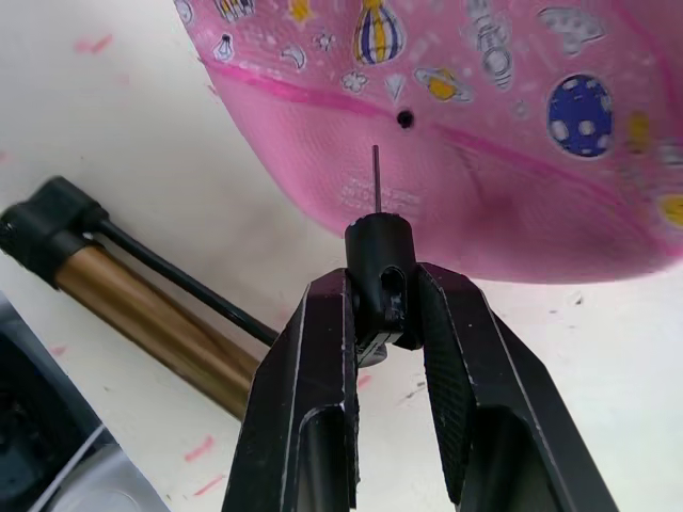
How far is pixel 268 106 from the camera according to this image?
144 millimetres

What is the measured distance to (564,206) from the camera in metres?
0.112

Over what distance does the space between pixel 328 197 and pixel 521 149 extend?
0.216 feet

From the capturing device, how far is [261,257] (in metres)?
0.222

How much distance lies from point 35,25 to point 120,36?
0.048 metres

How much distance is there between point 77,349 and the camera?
0.769 ft

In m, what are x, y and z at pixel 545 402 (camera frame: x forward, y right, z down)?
(0.060, 0.030, 0.022)

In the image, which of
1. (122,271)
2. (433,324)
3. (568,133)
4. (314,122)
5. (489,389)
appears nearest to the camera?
(489,389)

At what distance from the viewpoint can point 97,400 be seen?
235 millimetres

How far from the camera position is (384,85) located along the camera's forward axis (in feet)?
0.462

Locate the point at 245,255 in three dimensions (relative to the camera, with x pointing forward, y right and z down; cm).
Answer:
(22.3, -5.1, 0.1)

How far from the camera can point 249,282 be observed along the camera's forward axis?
0.733 feet

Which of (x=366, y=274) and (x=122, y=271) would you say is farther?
(x=122, y=271)

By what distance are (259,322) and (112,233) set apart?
9.0 centimetres

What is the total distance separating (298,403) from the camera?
0.060 metres

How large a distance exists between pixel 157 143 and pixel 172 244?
55 millimetres

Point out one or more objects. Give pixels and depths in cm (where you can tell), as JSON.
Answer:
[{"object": "ball", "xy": [511, 127], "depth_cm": 12.2}, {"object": "needle", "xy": [377, 181]}, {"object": "hand pump", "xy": [138, 310], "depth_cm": 19.9}]

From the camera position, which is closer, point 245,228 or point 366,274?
point 366,274
